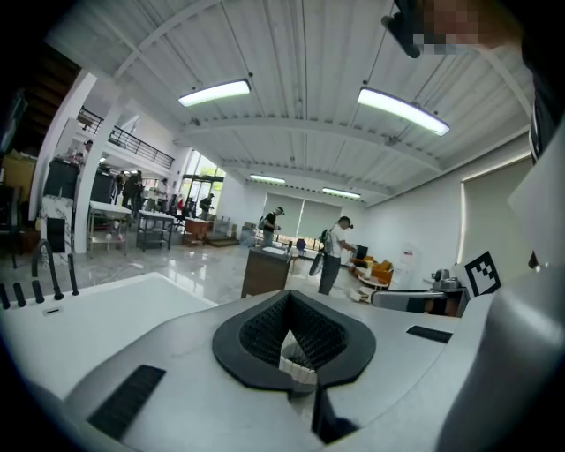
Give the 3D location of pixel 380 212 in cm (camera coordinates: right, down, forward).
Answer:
(329.8, -48.0, 428.9)

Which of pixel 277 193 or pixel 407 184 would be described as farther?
pixel 277 193

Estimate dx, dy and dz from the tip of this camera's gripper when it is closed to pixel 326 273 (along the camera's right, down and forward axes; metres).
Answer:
(0.646, 0.784, 2.113)

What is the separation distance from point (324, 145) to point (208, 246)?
4.199m

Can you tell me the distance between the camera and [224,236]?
529.8 centimetres

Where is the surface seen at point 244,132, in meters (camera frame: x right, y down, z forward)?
(-0.984, -2.045, 2.517)

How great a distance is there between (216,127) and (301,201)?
368.0cm

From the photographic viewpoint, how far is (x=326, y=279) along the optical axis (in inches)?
86.93

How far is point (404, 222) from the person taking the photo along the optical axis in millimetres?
2917

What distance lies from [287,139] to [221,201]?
13.069 ft

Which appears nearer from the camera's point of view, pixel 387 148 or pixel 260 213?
pixel 387 148

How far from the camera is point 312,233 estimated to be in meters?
5.005

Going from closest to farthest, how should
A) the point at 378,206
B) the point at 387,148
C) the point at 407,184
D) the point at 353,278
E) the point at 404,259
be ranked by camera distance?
the point at 387,148
the point at 404,259
the point at 407,184
the point at 353,278
the point at 378,206

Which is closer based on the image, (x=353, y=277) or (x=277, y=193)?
(x=353, y=277)

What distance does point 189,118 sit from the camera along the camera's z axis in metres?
2.018

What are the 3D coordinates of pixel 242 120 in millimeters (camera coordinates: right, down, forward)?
(-855, -1937, 2013)

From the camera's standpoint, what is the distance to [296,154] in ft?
10.057

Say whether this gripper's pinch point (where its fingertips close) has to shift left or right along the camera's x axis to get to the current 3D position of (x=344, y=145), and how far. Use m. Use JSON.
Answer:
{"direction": "right", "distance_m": 1.103}

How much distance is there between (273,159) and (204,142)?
6.616 ft

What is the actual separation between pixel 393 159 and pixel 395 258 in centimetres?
250.8

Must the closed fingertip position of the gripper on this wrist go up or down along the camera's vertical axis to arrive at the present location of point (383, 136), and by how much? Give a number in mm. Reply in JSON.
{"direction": "up", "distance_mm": 1556}

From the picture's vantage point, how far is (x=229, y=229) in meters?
5.225

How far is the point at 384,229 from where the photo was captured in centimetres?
383.1

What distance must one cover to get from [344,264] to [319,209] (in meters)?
2.601

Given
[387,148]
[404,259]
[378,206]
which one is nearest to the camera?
[387,148]

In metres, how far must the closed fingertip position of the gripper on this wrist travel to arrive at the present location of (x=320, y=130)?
2.395

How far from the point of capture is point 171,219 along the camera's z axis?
8.105 feet
